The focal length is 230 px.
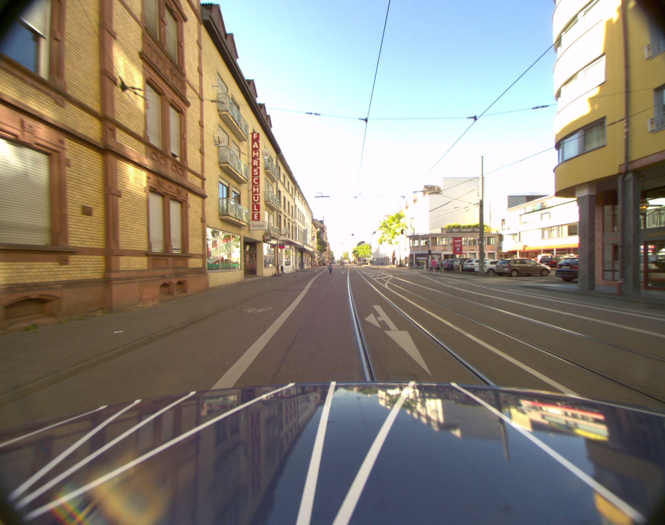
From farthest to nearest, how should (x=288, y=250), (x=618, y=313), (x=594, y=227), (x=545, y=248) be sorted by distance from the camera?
(x=545, y=248) > (x=288, y=250) > (x=594, y=227) > (x=618, y=313)

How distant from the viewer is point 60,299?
537 centimetres

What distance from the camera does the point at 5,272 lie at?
15.0ft

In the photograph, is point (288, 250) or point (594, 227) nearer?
point (594, 227)

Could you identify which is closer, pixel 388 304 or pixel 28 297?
pixel 28 297

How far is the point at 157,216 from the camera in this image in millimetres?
8496

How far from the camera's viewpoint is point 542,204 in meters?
36.6

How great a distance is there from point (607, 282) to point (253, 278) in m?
22.1

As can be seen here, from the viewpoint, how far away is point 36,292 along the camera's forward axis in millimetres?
5003

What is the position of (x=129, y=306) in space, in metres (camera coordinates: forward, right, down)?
(6.91, -6.05, 1.24)

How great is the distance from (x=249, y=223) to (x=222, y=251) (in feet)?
11.0

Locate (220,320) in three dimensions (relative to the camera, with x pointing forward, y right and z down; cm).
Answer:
(713, -347, 170)

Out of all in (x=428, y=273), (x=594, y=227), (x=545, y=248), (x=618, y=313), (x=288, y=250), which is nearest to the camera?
(x=618, y=313)

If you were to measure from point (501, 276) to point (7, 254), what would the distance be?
27.4 metres

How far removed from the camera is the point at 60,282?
5.48m

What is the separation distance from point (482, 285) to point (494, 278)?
19.2 feet

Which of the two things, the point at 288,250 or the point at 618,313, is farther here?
the point at 288,250

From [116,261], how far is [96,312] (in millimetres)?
1456

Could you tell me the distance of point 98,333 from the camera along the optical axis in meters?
5.30

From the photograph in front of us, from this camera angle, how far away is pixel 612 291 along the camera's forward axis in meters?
11.1

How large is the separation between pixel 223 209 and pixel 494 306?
43.9ft

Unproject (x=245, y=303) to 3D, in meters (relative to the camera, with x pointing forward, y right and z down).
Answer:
(9.79, -3.70, 1.62)

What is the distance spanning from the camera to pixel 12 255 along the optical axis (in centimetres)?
458
